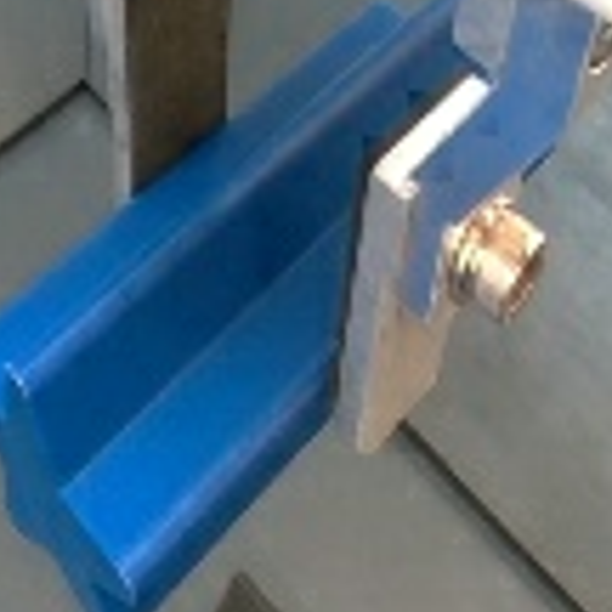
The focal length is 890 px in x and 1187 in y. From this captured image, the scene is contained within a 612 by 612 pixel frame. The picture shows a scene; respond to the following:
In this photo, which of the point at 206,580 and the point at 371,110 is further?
the point at 206,580

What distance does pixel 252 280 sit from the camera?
0.485 feet

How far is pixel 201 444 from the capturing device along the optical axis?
13.3cm

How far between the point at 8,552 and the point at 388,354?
1.066 feet

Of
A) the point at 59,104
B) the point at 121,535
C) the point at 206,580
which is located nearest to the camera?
the point at 121,535

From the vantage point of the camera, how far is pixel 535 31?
0.349 feet

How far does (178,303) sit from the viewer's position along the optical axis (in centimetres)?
13.7

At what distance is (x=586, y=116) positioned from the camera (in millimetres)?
441

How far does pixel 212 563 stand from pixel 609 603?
18.8cm

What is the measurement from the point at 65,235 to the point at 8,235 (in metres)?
0.032

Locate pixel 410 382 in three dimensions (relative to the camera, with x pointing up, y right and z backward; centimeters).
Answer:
(-0.9, 1.5, -13.5)

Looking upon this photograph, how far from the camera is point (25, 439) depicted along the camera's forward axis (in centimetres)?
12.5

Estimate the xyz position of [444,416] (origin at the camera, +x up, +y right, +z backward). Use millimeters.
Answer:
(-43, 69, -456)

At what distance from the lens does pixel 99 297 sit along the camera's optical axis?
128mm

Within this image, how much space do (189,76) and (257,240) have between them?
0.024 meters

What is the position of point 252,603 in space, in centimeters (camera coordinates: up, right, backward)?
(-9.6, -2.3, -37.2)

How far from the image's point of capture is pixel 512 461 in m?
0.443

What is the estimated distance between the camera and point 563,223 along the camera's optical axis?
0.442 meters

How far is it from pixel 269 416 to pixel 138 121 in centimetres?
4.2

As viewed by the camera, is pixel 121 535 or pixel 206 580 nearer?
pixel 121 535

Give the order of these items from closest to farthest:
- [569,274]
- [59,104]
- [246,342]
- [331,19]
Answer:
1. [246,342]
2. [569,274]
3. [331,19]
4. [59,104]

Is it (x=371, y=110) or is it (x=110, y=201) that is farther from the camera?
(x=110, y=201)

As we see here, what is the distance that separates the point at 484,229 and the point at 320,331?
36 millimetres
